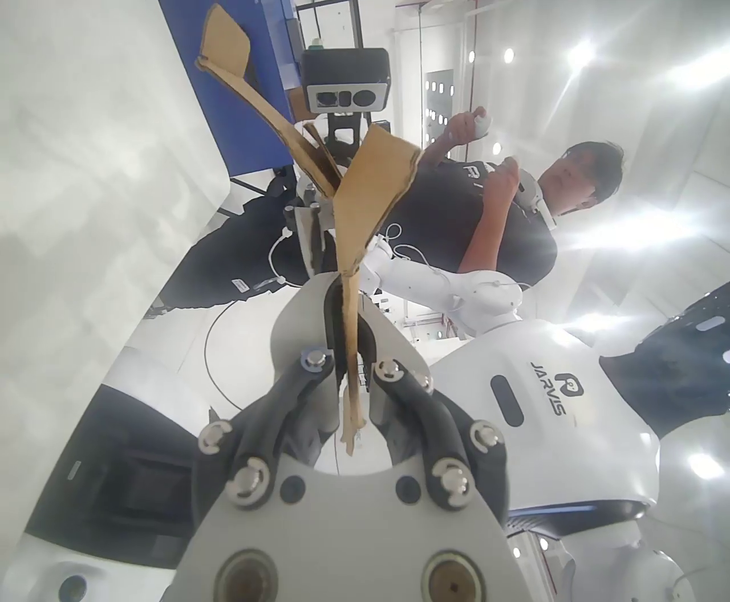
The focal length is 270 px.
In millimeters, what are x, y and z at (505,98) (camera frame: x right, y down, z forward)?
(3032, -4066, 5241)

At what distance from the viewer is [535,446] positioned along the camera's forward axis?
314mm

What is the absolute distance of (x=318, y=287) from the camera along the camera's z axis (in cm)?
12.2

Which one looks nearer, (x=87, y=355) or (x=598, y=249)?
(x=87, y=355)

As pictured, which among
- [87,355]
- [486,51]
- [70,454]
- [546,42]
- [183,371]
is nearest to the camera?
[87,355]

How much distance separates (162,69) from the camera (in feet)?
1.304

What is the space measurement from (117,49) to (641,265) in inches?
208.79

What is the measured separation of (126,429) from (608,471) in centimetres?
92.1

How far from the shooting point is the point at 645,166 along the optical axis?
311.2 cm

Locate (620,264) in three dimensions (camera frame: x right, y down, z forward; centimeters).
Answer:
(387.1, -51.9, 374.1)

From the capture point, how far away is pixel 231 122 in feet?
1.833

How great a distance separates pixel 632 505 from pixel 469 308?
1.196ft

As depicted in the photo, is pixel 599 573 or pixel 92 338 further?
pixel 599 573

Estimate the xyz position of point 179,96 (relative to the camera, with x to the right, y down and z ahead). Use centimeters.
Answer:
(-29.7, -34.5, 43.6)

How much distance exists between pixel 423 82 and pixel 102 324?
8.144 metres

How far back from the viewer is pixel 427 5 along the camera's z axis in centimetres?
543.4

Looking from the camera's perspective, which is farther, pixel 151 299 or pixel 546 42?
pixel 546 42

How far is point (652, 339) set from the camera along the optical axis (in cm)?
38.2

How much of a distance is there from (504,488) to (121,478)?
33.40 inches

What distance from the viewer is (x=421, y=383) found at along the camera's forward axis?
8.6 centimetres

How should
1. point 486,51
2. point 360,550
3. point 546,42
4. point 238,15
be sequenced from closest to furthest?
point 360,550, point 238,15, point 546,42, point 486,51

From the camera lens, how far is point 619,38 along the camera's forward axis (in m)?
2.910

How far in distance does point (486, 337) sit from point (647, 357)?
232 millimetres
